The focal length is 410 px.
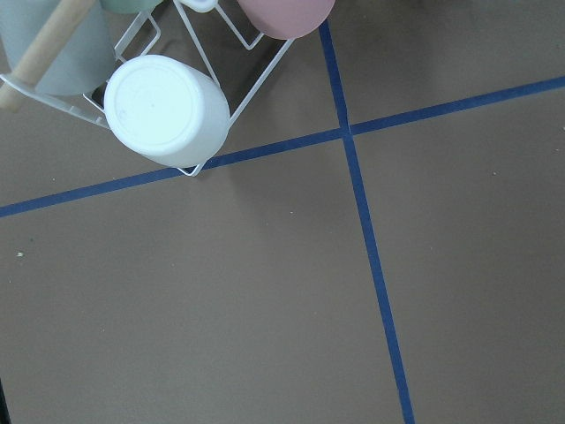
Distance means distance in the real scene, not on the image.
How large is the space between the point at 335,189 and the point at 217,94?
166 mm

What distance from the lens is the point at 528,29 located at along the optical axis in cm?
37.3

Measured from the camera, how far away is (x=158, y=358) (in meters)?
0.402

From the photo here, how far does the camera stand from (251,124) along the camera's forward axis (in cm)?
38.9

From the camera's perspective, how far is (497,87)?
0.376 meters

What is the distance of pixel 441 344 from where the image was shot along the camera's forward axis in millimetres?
387

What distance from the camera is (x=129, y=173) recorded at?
39.7 cm

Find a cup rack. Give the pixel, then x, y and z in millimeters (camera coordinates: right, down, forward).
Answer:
(262,80), at (-19, -126, 386)

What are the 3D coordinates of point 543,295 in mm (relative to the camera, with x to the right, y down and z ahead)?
(242, 75, 381)

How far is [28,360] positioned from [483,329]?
445mm

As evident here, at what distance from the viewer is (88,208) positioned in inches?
15.78

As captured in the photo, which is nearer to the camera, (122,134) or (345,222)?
(122,134)

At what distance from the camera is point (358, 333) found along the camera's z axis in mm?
391

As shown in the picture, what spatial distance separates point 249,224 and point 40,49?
8.56 inches

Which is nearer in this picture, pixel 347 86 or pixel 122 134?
pixel 122 134

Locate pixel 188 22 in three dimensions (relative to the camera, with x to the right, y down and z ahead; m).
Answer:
(-0.089, -0.180, 0.385)

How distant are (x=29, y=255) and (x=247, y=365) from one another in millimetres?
241
